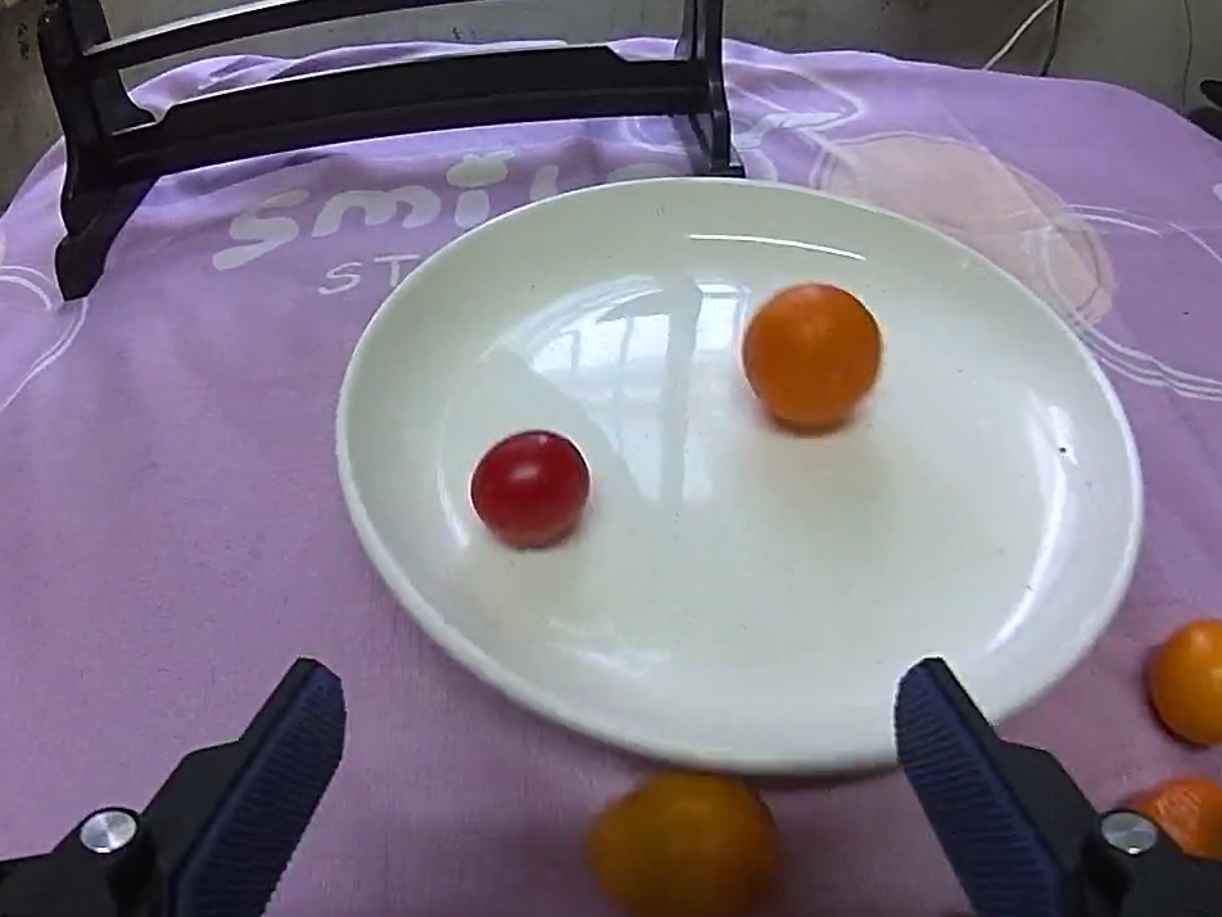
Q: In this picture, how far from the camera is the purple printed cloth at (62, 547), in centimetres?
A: 22.3cm
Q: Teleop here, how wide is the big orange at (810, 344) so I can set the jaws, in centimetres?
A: 4.5cm
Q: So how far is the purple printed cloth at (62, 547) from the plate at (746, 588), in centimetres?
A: 22.8cm
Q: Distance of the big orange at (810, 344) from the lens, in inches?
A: 9.2in
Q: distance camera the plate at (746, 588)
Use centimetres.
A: 21.9cm
